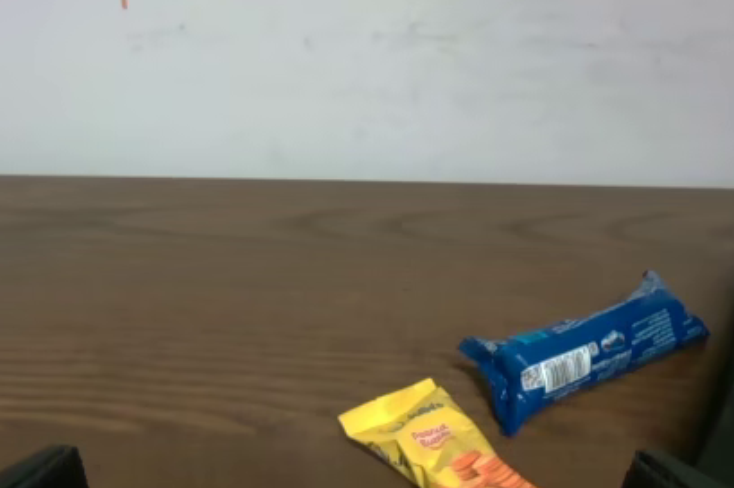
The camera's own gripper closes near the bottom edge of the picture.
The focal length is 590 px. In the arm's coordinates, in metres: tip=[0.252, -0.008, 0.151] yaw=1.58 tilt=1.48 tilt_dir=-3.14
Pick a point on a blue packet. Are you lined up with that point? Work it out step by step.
Blue packet: pixel (566, 357)
Spot straight below the gripper: below the picture
Gap right in the picture: about 0.124 m
Gap up in the picture: about 0.183 m
Picture right, in the arm's axes = (cos(yaw), sin(yaw)) = (cos(1.58), sin(1.58)) = (-0.009, 1.000)
Picture up, in the arm's axes = (-sin(yaw), cos(yaw)) = (-1.000, -0.009)
Move = gap right * picture right + gap up * picture up = 0.124 * (-0.009, 1.000) + 0.183 * (-1.000, -0.009) = (-0.184, 0.122) m
Goal = tip + move = (0.252, -0.008) + (-0.184, 0.122) = (0.068, 0.114) m
Length of the move = sqrt((-0.184)^2 + 0.122^2) = 0.221 m
Lined up (within 0.02 m)? 0.221 >= 0.02, so no
